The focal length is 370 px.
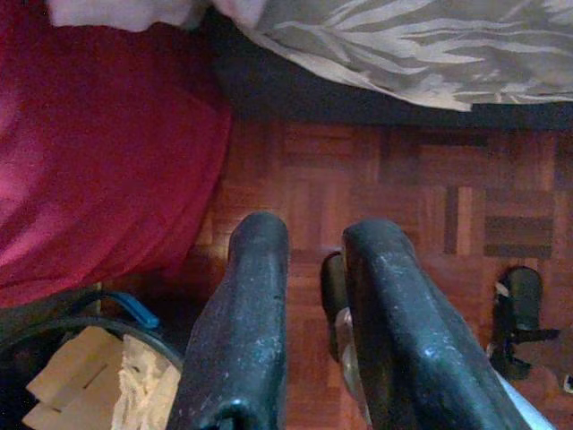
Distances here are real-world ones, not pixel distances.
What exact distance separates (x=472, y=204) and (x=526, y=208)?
101 millimetres

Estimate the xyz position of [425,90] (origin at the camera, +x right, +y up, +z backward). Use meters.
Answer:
(0.163, 0.149, -0.428)

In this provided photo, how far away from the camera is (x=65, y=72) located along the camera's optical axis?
0.279 metres

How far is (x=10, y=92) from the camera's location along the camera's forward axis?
0.243 metres

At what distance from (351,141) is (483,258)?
0.324 metres

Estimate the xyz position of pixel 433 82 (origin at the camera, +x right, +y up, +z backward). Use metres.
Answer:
(0.167, 0.153, -0.412)

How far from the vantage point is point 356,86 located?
434 millimetres

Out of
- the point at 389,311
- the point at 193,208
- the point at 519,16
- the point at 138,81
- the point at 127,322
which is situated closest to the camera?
the point at 389,311

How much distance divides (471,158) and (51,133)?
647mm

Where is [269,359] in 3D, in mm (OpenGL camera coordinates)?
(-3, -22, -55)

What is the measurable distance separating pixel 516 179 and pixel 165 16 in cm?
64.7

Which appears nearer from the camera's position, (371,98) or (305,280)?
(371,98)

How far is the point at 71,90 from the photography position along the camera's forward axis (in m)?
0.288

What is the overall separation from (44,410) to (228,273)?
531mm

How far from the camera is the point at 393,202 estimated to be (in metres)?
0.663

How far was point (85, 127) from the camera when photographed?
0.312 meters

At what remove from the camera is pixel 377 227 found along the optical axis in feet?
0.287

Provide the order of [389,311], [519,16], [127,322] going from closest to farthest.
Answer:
[389,311] → [519,16] → [127,322]

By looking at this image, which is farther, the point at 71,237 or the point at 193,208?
the point at 193,208

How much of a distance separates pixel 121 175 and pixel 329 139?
0.393m

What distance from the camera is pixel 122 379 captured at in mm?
501

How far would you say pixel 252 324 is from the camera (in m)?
0.059

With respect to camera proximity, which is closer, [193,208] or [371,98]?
[371,98]
